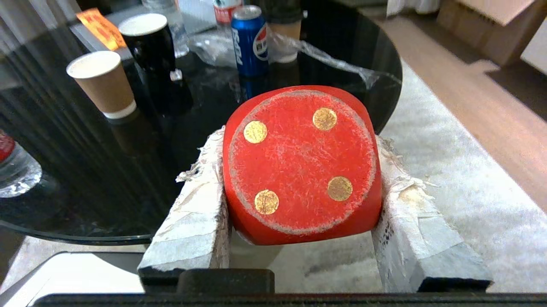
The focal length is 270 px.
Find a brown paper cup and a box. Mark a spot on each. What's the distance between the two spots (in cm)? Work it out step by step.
Brown paper cup: at (95, 69), depth ≈ 42.9 cm
Box: at (496, 24), depth ≈ 125.7 cm
Gap across the image ≈ 140.6 cm
Depth gap = 125.7 − 42.9 = 82.8 cm
Total distance = √(gap across the image² + depth gap²) = √(140.6² + 82.8²) = 163.2 cm
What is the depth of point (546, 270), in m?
0.689
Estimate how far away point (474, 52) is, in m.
1.366
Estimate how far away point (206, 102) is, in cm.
50.9
